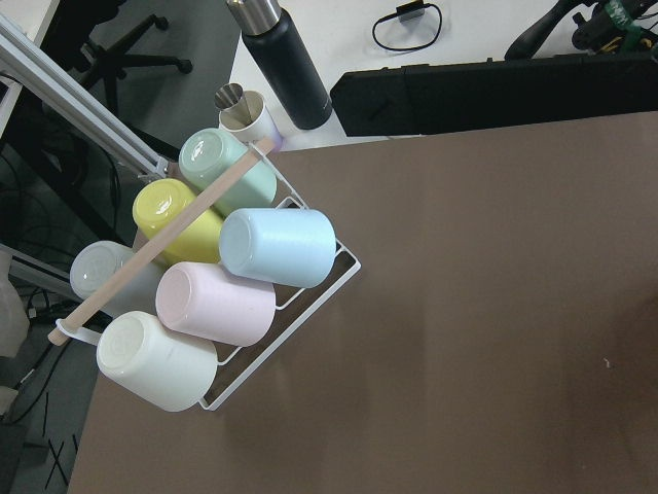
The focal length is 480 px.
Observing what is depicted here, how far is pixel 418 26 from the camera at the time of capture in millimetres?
726

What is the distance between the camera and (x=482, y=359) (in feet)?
1.39

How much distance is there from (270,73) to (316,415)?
0.44m

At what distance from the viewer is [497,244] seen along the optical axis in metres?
0.45

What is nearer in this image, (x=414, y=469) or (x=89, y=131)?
(x=414, y=469)

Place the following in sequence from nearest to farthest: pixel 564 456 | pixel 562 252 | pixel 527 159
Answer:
pixel 564 456 < pixel 562 252 < pixel 527 159

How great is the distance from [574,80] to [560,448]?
0.36 meters

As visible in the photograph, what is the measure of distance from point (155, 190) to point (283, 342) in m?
0.18

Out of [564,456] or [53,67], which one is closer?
[564,456]

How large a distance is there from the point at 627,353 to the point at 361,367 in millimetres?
226

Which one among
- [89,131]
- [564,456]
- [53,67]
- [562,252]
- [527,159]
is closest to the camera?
[564,456]

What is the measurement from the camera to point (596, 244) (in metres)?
0.43

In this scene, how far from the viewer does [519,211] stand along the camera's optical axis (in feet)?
1.51

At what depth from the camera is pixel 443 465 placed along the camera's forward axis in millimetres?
403

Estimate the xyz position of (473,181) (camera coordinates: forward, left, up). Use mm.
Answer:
(479, -144, 68)

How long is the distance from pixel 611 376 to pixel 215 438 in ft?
1.17

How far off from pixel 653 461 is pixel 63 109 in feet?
2.35

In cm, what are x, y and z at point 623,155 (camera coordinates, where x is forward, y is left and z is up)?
(45.4, -28.0, 8.9)

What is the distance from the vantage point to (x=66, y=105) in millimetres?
589

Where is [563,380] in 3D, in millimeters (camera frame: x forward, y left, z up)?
(404, -198, -110)

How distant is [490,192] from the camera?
472mm

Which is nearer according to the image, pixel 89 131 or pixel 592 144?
pixel 592 144

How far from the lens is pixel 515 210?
0.46m
